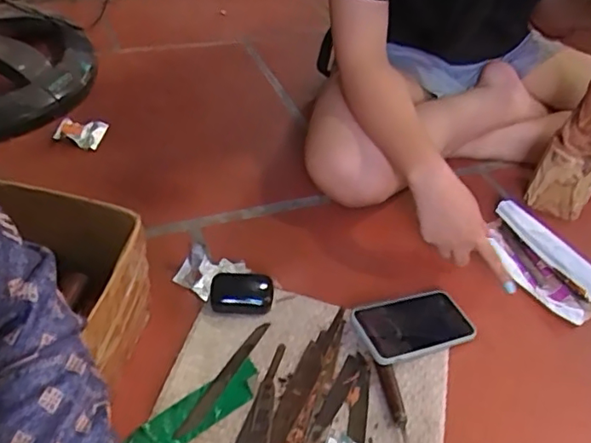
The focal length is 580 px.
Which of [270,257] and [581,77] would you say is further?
[581,77]

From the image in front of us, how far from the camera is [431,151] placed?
69.2 centimetres

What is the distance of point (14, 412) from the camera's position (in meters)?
0.284

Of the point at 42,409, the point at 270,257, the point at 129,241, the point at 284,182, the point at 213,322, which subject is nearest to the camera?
the point at 42,409

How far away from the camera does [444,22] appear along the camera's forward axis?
0.913 meters

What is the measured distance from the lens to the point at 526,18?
0.967 meters

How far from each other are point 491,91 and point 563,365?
456mm

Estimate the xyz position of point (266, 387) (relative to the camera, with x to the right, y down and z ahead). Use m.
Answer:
(-0.033, 0.185, 0.645)

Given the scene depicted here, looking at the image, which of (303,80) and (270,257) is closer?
(270,257)

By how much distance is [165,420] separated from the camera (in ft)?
1.987

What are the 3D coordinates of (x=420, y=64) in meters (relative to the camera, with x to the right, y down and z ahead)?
(0.196, -0.246, 0.906)

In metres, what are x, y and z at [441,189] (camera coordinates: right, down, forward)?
(0.174, -0.038, 0.689)

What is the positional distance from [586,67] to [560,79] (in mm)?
43

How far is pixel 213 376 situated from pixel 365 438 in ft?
0.588

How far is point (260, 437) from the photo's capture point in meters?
0.607

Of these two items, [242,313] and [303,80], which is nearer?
[242,313]

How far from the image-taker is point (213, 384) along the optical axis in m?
0.639

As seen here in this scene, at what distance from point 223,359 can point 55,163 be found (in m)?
0.446

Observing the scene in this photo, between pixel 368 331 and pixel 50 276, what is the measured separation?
1.446 feet

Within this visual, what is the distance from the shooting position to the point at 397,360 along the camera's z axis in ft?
2.186

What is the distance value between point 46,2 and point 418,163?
95.6cm

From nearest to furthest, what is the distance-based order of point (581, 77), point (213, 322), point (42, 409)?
point (42, 409) < point (213, 322) < point (581, 77)

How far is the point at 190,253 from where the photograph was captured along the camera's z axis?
744 mm
